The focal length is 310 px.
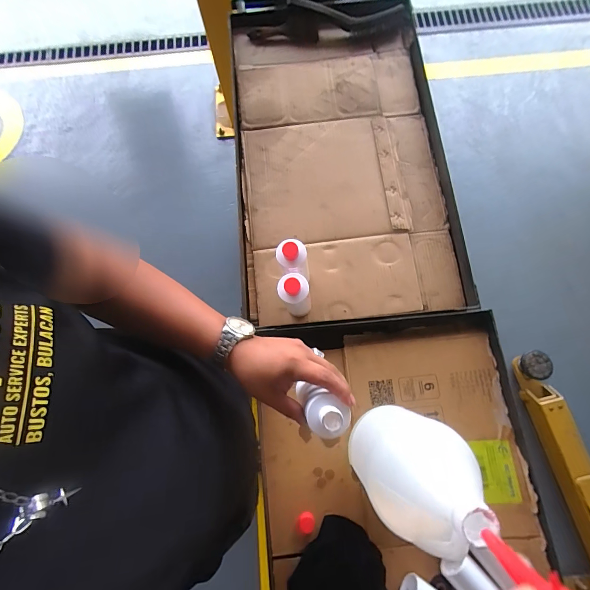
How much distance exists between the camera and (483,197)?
1.703 metres

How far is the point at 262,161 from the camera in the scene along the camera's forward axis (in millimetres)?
722

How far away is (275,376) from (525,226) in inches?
74.29

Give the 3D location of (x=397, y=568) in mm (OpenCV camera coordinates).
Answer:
(167, 446, 512)

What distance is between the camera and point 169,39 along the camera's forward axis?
2.095m

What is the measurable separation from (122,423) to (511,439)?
623mm

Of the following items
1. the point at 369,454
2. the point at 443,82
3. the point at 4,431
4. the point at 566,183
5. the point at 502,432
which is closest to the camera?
the point at 4,431

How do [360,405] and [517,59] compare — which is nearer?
[360,405]

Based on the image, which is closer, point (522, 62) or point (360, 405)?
point (360, 405)

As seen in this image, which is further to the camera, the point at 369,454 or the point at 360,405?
the point at 360,405

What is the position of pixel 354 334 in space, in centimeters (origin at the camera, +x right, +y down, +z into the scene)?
(11.9, 7.9, 62.4)

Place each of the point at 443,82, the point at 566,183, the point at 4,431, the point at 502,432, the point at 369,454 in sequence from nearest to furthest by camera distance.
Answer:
the point at 4,431 → the point at 369,454 → the point at 502,432 → the point at 566,183 → the point at 443,82

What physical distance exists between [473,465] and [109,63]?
110.90 inches

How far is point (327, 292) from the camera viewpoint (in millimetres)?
648

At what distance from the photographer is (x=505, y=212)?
169.0 cm

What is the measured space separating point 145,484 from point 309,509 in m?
0.377

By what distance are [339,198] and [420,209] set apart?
177 mm

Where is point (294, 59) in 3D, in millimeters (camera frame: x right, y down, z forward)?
(-1, -614, 819)

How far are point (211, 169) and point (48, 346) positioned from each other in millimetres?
1688

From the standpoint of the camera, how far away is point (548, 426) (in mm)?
1213

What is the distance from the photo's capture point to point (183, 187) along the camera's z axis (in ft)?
6.014

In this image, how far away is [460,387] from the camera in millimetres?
586

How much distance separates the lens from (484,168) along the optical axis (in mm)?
1665
